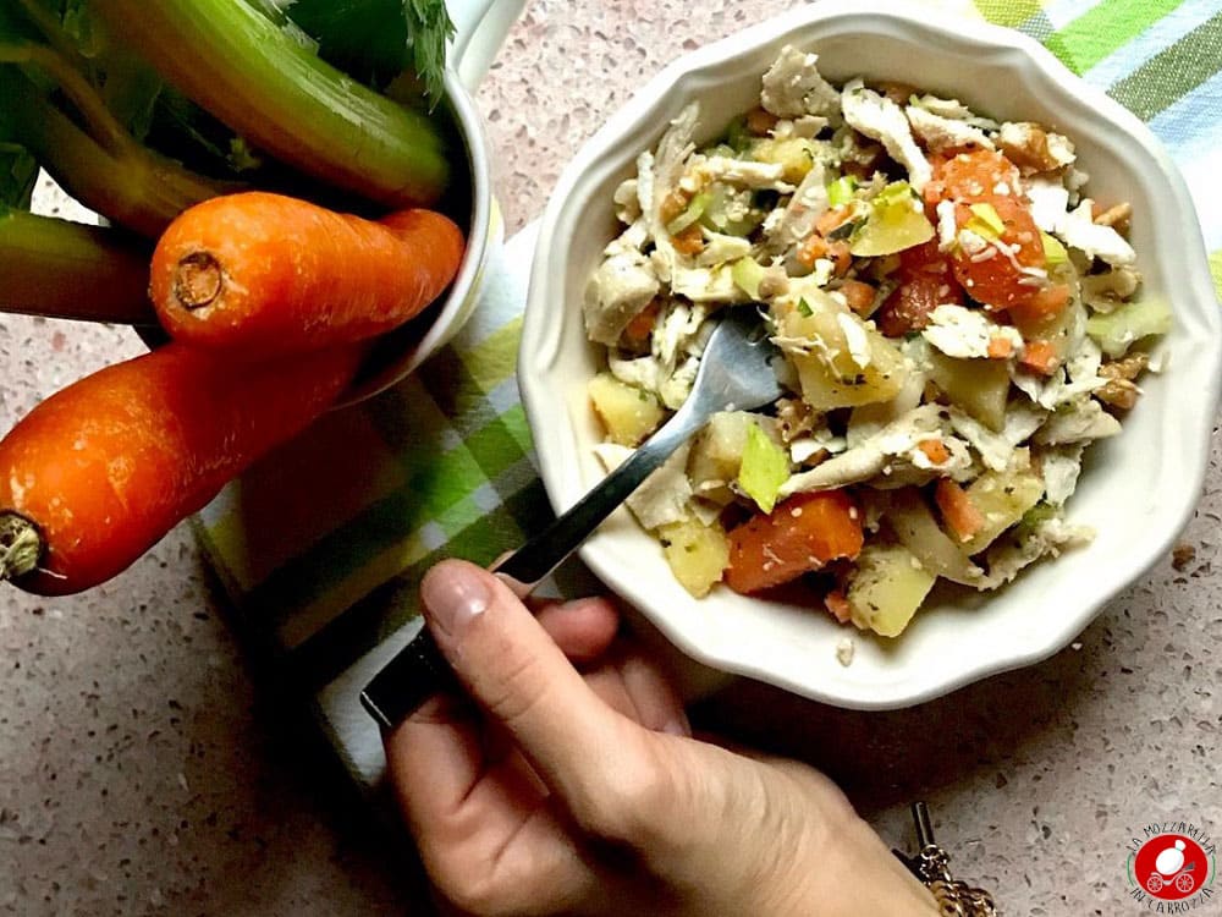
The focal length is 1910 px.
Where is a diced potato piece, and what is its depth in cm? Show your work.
Location: (841, 356)
Opposite edges: (790, 309), (889, 400)
Span in the image = sqrt((889 - 790)^2 + (400 - 309)^2) = 134 px
Actual span ≈ 3.5 cm
Depth = focal length * actual span / span in the image = 1910 * 3.5 / 134 = 49.9 cm
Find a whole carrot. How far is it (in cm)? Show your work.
Location: (297, 273)
Opposite edges: (150, 280), (458, 263)
Span in the image = sqrt((458 - 150)^2 + (280 - 263)^2) = 308 px
Actual span ≈ 7.1 cm
Depth = focal length * actual span / span in the image = 1910 * 7.1 / 308 = 44.0 cm
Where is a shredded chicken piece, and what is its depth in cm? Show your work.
Location: (885, 128)
Opposite edges: (846, 83), (929, 179)
Span in the image = sqrt((929 - 846)^2 + (179 - 83)^2) = 127 px
Actual span ≈ 3.5 cm
Depth = focal length * actual span / span in the image = 1910 * 3.5 / 127 = 52.6 cm
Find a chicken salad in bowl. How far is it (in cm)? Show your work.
Location: (873, 339)
Opposite edges: (614, 241), (1117, 432)
Span in the image = sqrt((1117 - 614)^2 + (432 - 241)^2) = 538 px
Actual span ≈ 14.7 cm
Depth = focal length * actual span / span in the image = 1910 * 14.7 / 538 = 52.2 cm
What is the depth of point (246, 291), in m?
0.42
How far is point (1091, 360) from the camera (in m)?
0.52
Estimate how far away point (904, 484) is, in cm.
51.9
